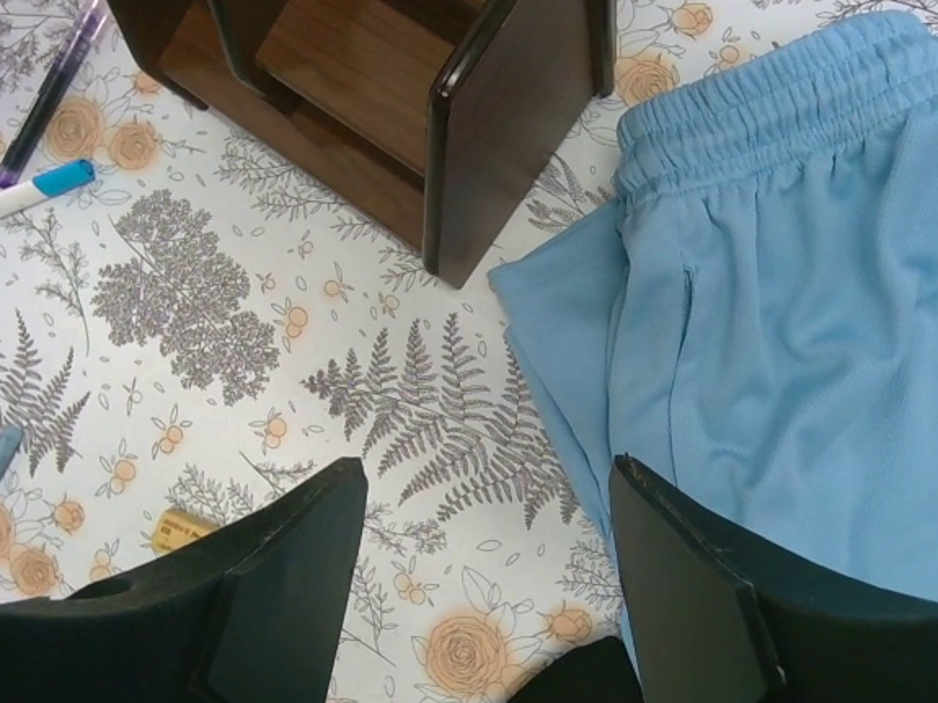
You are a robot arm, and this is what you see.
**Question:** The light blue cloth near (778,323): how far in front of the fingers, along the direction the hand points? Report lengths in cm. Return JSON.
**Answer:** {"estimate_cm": 11.5}

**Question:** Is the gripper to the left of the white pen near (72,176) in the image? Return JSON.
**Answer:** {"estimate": false}

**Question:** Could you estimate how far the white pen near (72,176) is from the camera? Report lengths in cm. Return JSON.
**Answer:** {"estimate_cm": 35.7}

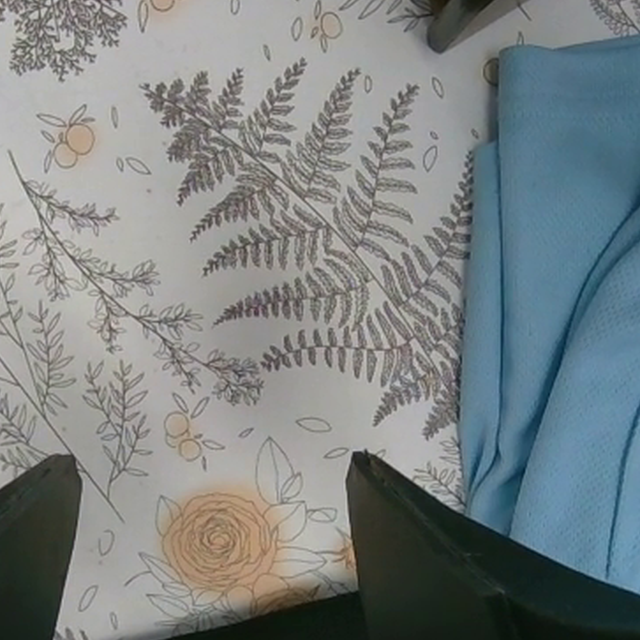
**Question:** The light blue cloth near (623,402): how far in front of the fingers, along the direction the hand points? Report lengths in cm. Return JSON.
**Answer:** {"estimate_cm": 5.3}

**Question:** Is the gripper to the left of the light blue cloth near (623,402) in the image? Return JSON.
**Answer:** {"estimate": true}

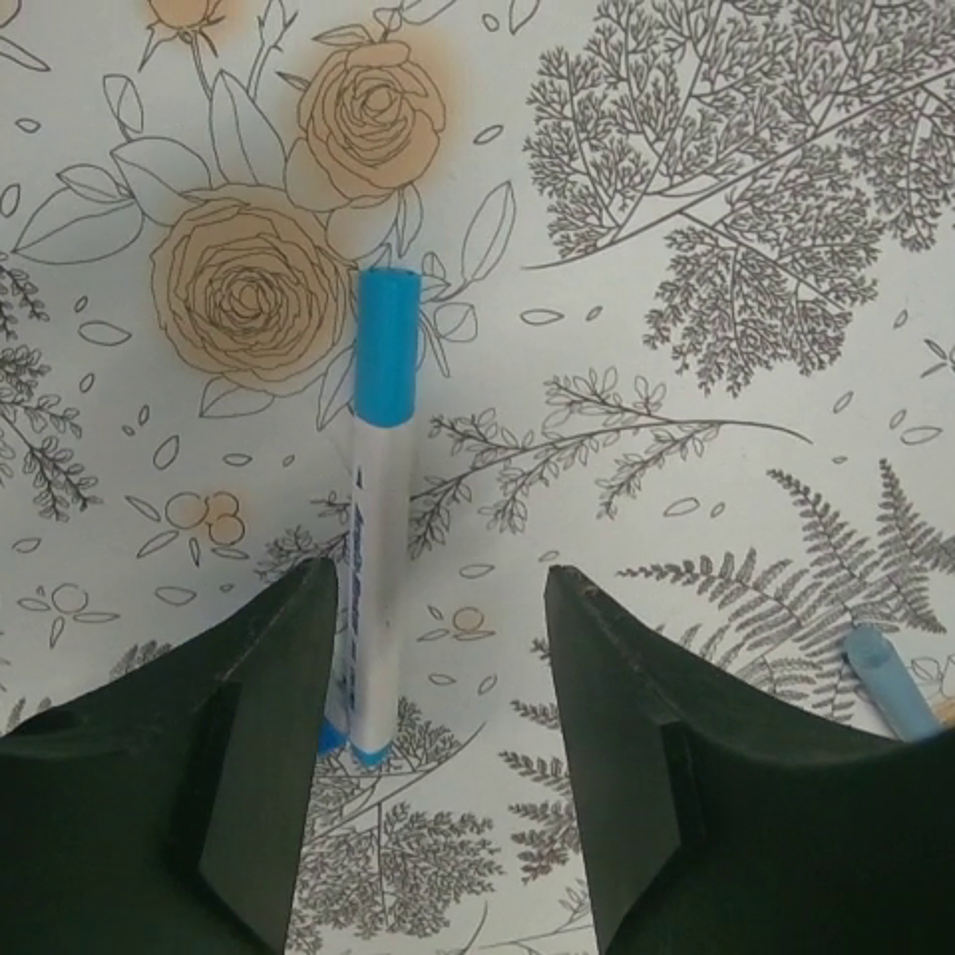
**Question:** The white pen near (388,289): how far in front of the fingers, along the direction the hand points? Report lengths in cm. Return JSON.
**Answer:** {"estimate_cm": 4.3}

